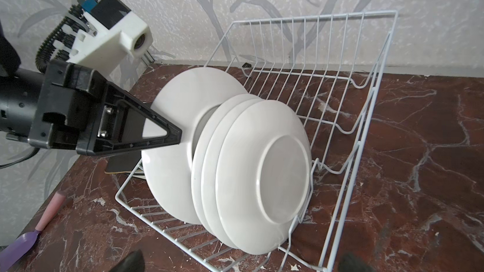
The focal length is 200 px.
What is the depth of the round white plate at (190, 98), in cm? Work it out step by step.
Physical size: about 17.3 cm
Edge pixels: (161, 205), (210, 67)
Size in the image = sqrt((210 - 161)^2 + (205 - 67)^2) = 146 px
Distance from the camera = focal length * physical size / size in the image = 200 * 17.3 / 146 = 23.7 cm
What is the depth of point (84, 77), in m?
0.159
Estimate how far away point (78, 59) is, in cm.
18.4
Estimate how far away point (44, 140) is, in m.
0.146
